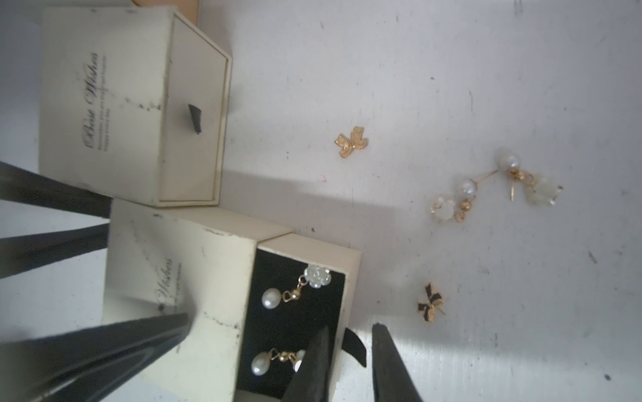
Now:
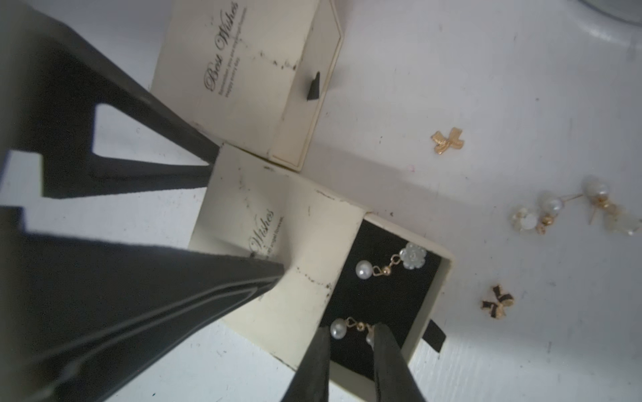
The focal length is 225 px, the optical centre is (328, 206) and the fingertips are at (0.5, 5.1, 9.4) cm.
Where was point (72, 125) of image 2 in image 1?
out of view
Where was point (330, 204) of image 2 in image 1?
[221, 240]
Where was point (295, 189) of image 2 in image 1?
[185, 231]
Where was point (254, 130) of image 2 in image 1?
[136, 179]
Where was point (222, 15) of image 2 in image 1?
[85, 68]
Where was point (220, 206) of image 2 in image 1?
[122, 263]
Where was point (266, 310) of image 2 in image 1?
[186, 360]
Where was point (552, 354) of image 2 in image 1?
[499, 348]
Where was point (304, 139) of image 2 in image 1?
[213, 171]
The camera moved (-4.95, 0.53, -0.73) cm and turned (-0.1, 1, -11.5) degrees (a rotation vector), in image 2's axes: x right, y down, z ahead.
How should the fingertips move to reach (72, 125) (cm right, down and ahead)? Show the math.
In image 1: out of view, so can't triangulate
Depth ≈ 8.8 cm
Right of the camera ≈ -10.1 cm
Down from the camera ≈ -2.9 cm
Offset = (right, down, depth) − fingertips = (-10.1, -2.9, 8.8) − (0.5, 5.1, 9.4) = (-10.6, -8.0, -0.6) cm
Between the fingers? no
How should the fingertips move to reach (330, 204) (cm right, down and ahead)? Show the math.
In image 1: (221, 240)
Lens distortion: small
With the camera's turn undone = (221, 240) rotated by (0.1, -1, 11.5) degrees = (212, 217)
Disparity in x = 212 − 330 = -118 px
Pixels from centre = 212 − 328 = -116 px
Depth = (focal length × move right − pixels from centre × move ahead) ÷ disparity = (225 × (-4.95) − (-116) × (-0.73)) ÷ (-118) = (-1113.75 − 84.68) ÷ (-118) = -1198.43 ÷ (-118) = 10.2 cm
Right of the camera = (x − centre x) × depth ÷ focal length = (330 − 328) × 10.2 ÷ 225 = 0.1 cm
Down from the camera = (y − centre y) × depth ÷ focal length = (204 − 206) × 10.2 ÷ 225 = -0.1 cm
Offset = (right, down, depth) − fingertips = (0.1, -0.1, 10.2) − (0.5, 5.1, 9.4) = (-0.4, -5.2, 0.8) cm
Between the fingers? no
